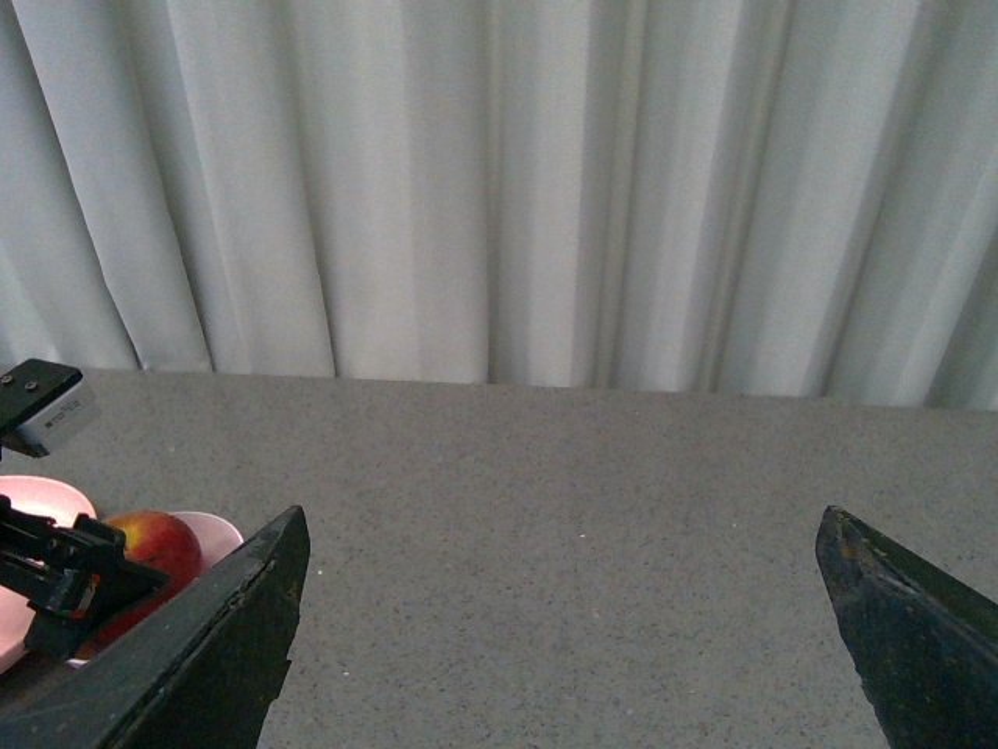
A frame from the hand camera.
What's the remaining forward stroke to the apple, in meters?
Around 0.200 meters forward.
Determine the lateral and vertical displacement of the end effector required to align it with the apple in the gripper's own frame. Give it in meters.
0.215 meters left and 0.203 meters down should do it.
